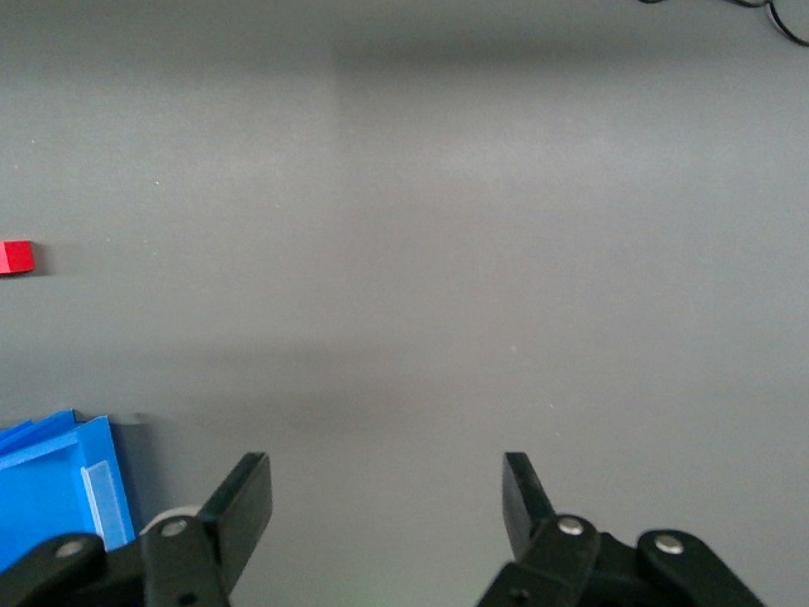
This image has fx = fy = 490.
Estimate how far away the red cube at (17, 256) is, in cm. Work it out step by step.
Actual size ≈ 3.8 cm
Edges: (17, 240), (17, 273)
Apparent size = 273 - 240 = 33 px
Depth = focal length · actual size / apparent size = 490 · 3.8 / 33 = 56.4 cm
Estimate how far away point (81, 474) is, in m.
0.578
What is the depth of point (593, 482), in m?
0.614
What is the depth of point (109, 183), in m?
0.562
